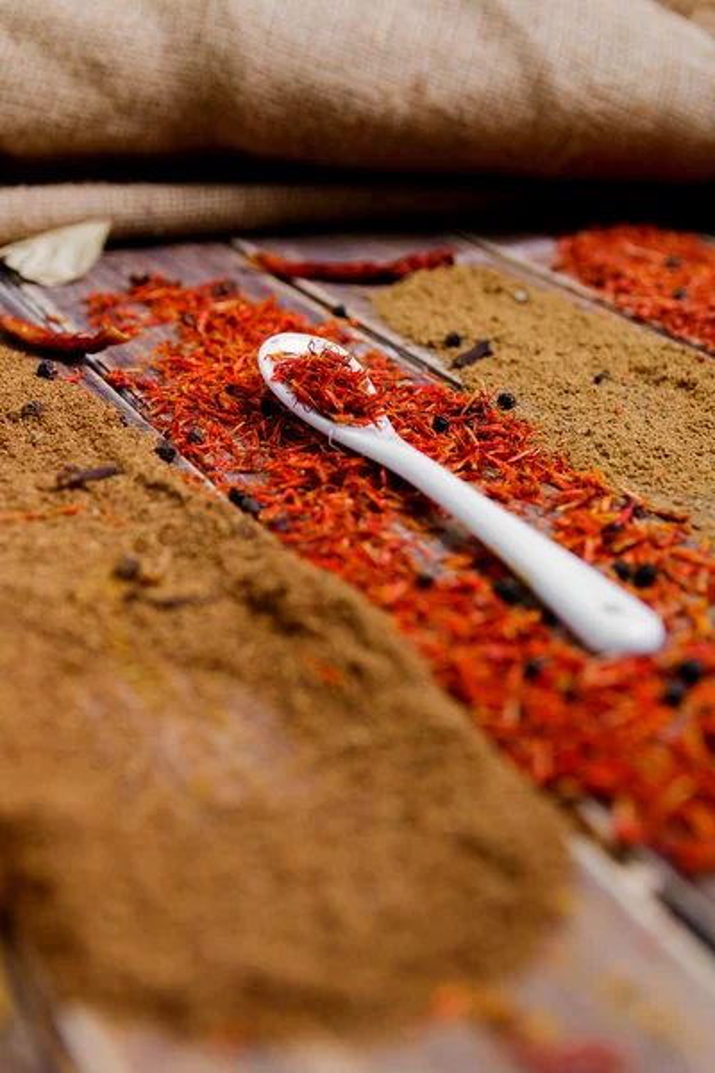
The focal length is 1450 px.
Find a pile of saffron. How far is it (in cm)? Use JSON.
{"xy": [329, 385], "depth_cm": 34.1}
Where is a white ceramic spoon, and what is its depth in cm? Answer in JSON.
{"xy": [490, 523], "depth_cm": 29.9}
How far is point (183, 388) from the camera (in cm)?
36.1
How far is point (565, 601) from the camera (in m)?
0.282
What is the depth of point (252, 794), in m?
0.259
